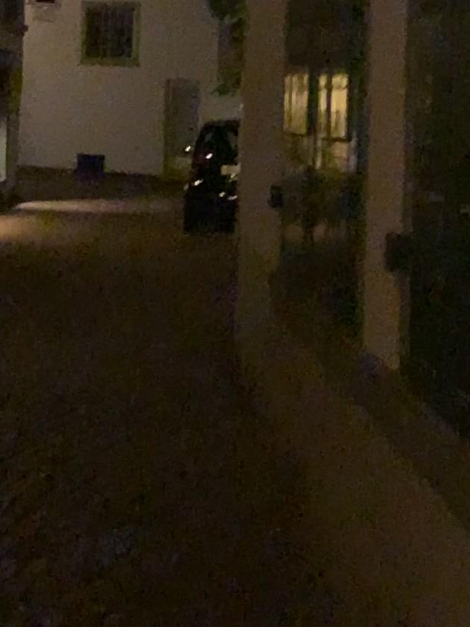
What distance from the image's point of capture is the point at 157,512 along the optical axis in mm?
4619

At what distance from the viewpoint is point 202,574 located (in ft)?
13.2

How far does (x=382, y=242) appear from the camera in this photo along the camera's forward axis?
10.4ft

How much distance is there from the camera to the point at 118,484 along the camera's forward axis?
4927mm

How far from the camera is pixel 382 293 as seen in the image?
3170 mm

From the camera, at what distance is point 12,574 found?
4.03 metres

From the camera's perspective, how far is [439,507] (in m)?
2.62
